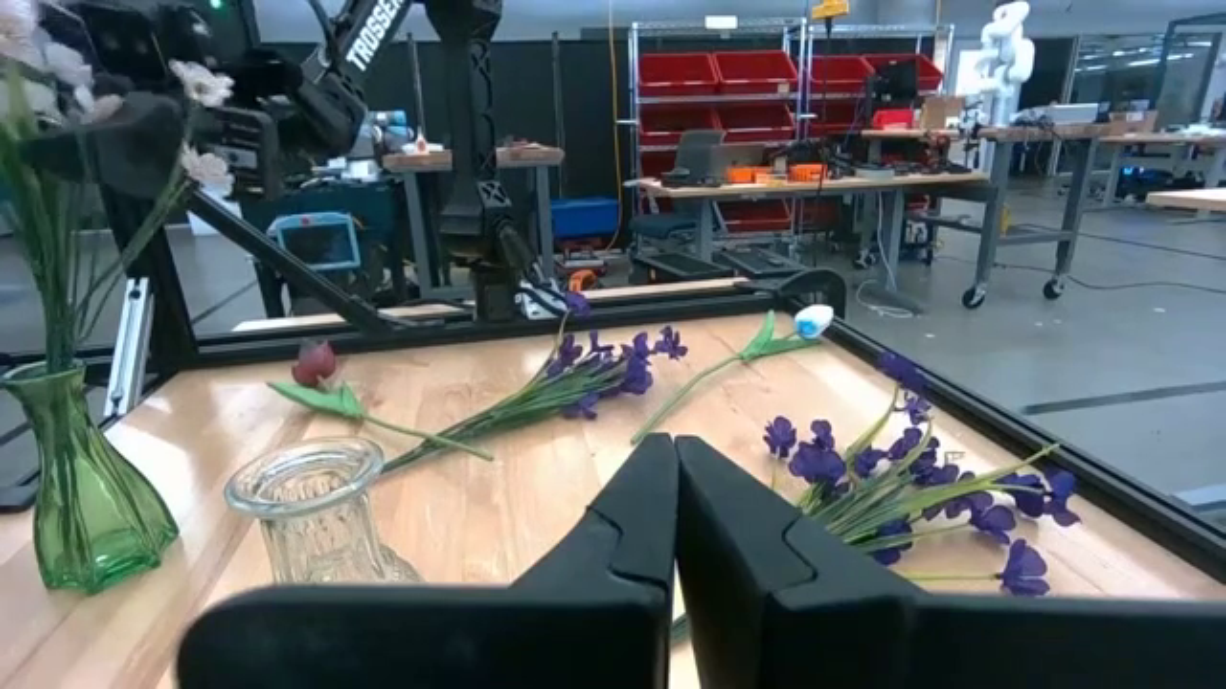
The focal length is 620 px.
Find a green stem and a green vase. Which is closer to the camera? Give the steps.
Green stem: at (428, 437), depth ~ 49.4 cm
Green vase: at (104, 523), depth ~ 35.0 cm
Depths: 35.0 < 49.4
Closer to the camera: green vase
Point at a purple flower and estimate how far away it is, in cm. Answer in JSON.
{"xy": [1023, 573], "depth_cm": 31.0}
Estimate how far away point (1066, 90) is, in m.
4.954
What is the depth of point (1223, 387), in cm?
229.2
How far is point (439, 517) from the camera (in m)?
0.408
